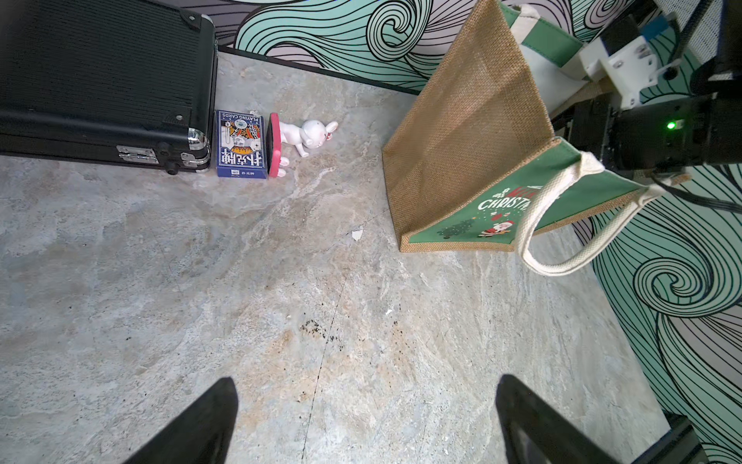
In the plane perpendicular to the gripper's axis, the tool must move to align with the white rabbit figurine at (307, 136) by 8.3 centimeters left and 4.0 centimeters up.
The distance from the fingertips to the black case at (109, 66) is 39.2 centimeters.
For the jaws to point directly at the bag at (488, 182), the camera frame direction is up.
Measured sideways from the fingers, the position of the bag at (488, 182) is 12.4 centimeters right.
